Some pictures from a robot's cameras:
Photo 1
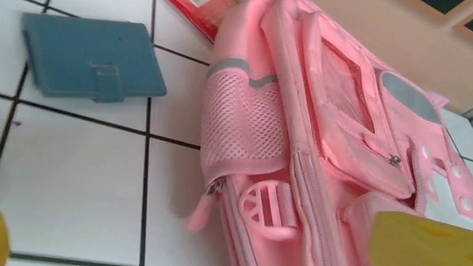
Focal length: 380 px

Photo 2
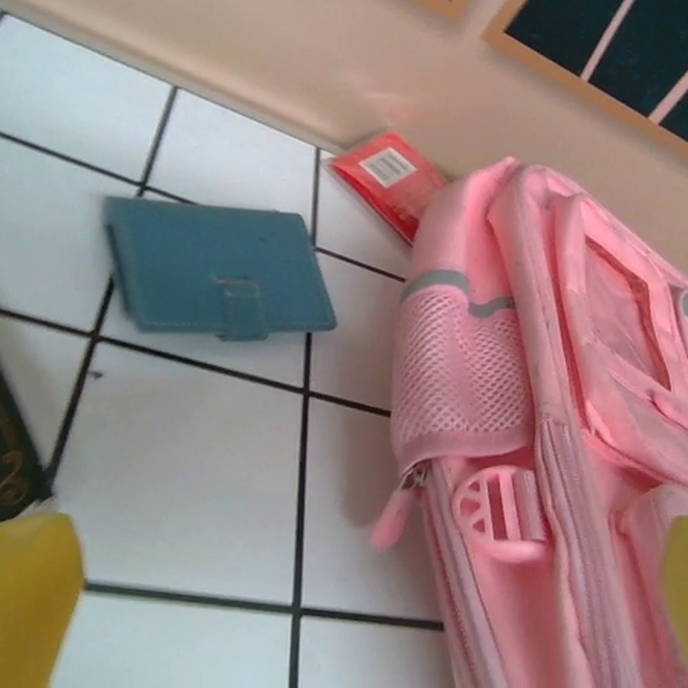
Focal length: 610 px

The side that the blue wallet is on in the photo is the left.
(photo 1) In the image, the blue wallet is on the left.
